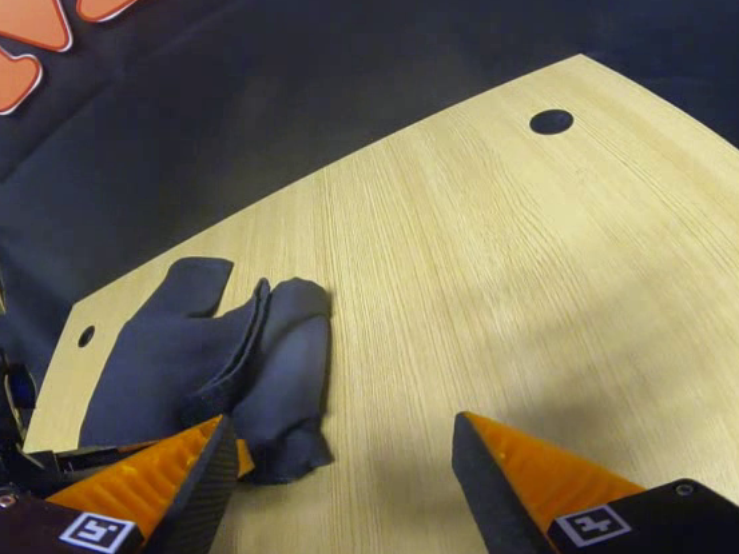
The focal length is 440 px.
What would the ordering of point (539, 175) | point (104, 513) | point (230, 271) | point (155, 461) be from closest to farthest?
point (104, 513) → point (155, 461) → point (539, 175) → point (230, 271)

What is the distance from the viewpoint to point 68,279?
665 millimetres

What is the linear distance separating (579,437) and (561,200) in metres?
0.233

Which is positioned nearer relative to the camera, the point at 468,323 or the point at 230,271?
the point at 468,323

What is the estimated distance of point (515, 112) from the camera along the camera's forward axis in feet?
1.533

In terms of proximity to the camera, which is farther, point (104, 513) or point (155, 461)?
point (155, 461)

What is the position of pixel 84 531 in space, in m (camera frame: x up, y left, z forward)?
(-0.064, 0.058, 0.060)

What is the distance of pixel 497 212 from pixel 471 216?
0.028 m

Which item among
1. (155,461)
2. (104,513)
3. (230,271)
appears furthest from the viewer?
(230,271)

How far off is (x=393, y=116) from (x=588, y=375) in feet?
1.448

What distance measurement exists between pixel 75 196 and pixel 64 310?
337mm

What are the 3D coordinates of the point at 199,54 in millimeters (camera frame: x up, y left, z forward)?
(289, 191, 402)

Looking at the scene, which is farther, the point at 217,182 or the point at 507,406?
the point at 217,182

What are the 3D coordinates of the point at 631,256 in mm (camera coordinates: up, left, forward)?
(14, -207, 294)

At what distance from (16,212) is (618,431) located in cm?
80.6

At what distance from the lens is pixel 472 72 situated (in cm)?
49.6

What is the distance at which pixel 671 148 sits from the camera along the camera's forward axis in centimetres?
32.2

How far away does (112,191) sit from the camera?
535mm

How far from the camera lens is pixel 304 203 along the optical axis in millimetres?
560

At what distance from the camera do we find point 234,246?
58.0cm

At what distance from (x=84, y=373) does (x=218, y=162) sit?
0.448 meters

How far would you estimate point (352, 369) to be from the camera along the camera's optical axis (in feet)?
1.195

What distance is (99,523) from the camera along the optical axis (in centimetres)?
6.4
